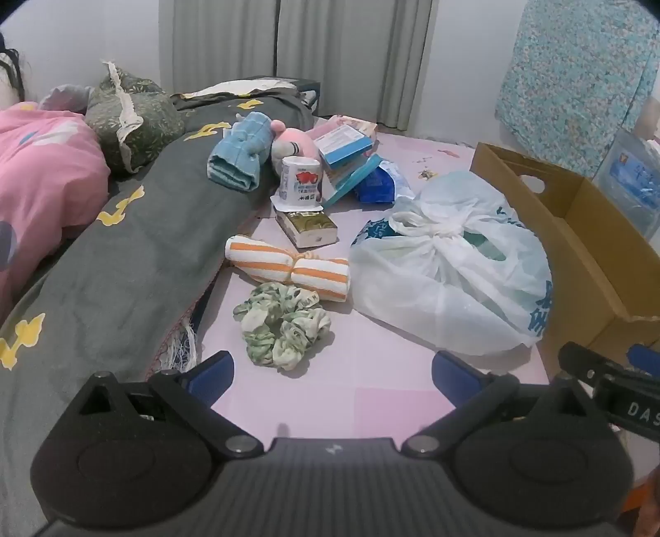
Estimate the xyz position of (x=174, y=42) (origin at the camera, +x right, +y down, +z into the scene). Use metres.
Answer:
(-1.305, -1.952, 1.685)

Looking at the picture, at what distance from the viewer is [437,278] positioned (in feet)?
0.876

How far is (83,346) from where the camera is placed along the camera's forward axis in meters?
0.168

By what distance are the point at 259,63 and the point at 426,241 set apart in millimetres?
2418

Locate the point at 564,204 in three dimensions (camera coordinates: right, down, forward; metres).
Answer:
(0.477, -0.160, 0.493)

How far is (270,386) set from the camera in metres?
0.241

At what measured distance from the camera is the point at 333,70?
193.0 cm

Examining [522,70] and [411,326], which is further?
[522,70]

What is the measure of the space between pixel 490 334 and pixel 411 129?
2.248m

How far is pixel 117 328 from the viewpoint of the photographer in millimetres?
189

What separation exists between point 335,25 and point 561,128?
167.6cm

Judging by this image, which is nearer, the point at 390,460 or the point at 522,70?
the point at 390,460

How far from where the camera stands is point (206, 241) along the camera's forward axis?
0.936ft

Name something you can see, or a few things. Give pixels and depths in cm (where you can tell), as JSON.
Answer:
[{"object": "green pillow", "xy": [128, 120], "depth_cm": 32.6}, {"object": "green-and-white scrunchie", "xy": [282, 326], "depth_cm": 24.9}, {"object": "small gold-patterned box", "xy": [307, 227], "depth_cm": 35.0}, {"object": "pink quilt", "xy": [41, 174]}, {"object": "rolled orange-striped towel", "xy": [289, 266], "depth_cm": 29.0}, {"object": "blue towel", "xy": [237, 153], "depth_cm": 33.1}]

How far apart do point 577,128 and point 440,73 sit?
42.15 inches

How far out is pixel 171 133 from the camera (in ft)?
1.554

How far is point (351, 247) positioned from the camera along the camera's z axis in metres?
0.343

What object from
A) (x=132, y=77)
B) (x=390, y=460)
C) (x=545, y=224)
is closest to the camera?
(x=390, y=460)
